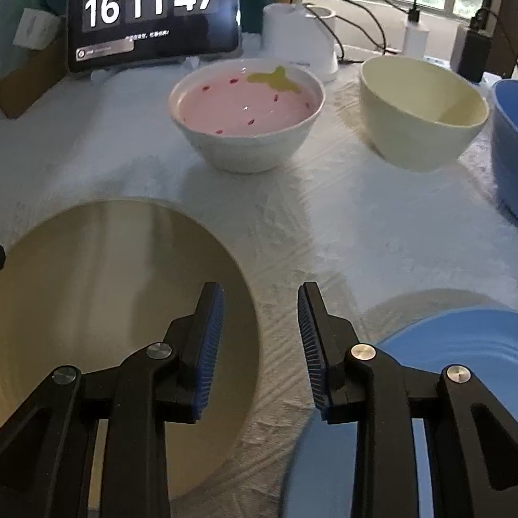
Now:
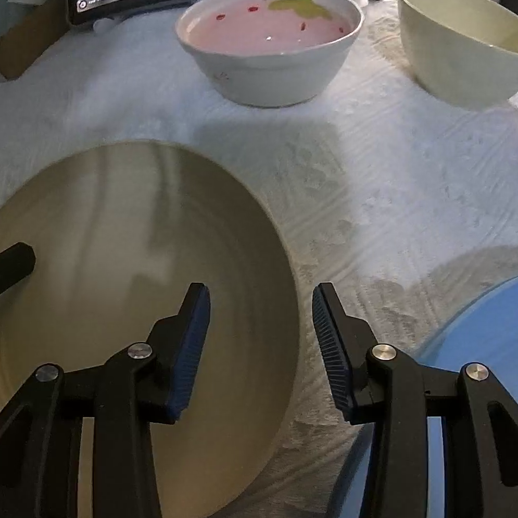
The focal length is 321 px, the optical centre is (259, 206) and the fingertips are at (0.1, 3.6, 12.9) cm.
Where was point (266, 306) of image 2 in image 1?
[235, 334]
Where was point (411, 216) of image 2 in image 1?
[354, 266]
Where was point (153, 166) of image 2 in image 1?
[145, 221]
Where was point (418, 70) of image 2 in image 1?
[373, 138]
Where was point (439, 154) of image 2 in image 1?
[383, 214]
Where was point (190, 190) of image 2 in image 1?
[175, 242]
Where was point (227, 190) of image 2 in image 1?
[205, 245]
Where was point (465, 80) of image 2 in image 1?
[412, 148]
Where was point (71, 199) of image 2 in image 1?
[75, 244]
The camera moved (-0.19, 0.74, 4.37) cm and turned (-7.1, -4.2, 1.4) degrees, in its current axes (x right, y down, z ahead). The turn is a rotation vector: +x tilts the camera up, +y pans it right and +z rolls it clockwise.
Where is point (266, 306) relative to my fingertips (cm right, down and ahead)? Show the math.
Match in image 1: (235, 334)
Lens distortion: too large to triangulate
Depth by eye ≈ 12.4 cm
Right of the camera = (x − centre x) × depth ÷ focal length = (266 − 259) × 12.4 ÷ 321 = 0.3 cm
Down from the camera = (y − centre y) × depth ÷ focal length = (306 − 206) × 12.4 ÷ 321 = 3.9 cm
Offset = (right, down, depth) − fingertips = (0.3, 3.9, 12.4) − (0.1, 3.6, 12.9) = (0.2, 0.3, -0.5) cm
Would the fingertips close on that exact spot? yes
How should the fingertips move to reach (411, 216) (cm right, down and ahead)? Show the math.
Match in image 1: (354, 266)
Lens distortion: too large to triangulate
Depth by eye ≈ 15.4 cm
Right of the camera ≈ 7.9 cm
Down from the camera ≈ 0.5 cm
Offset = (right, down, depth) − fingertips = (7.9, 0.5, 15.4) − (0.1, 3.6, 12.9) = (7.8, -3.1, 2.5) cm
Would the fingertips close on that exact spot? no
